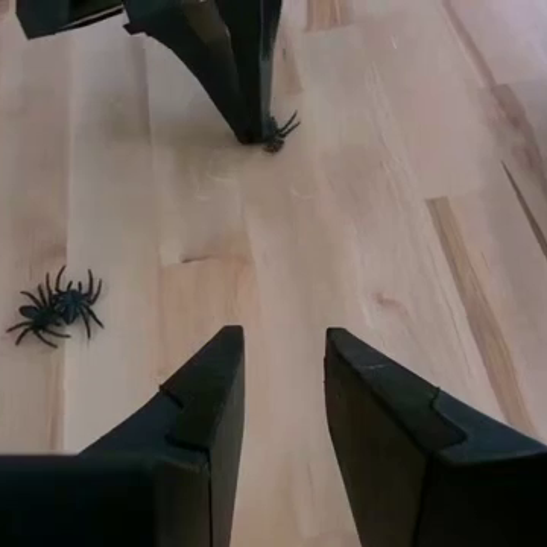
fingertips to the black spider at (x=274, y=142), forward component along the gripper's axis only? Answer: The black spider at (x=274, y=142) is 173 mm ahead.
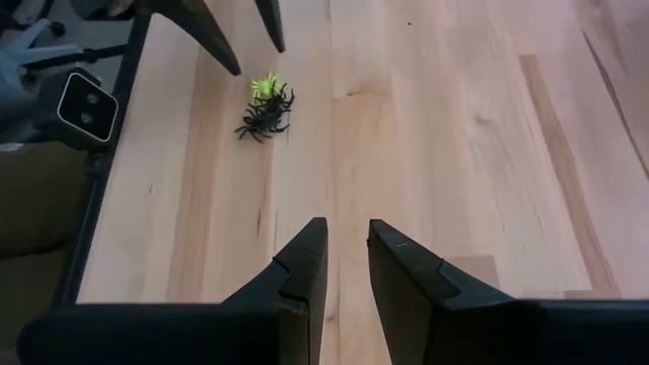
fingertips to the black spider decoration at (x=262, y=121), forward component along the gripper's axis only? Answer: The black spider decoration at (x=262, y=121) is 155 mm ahead.
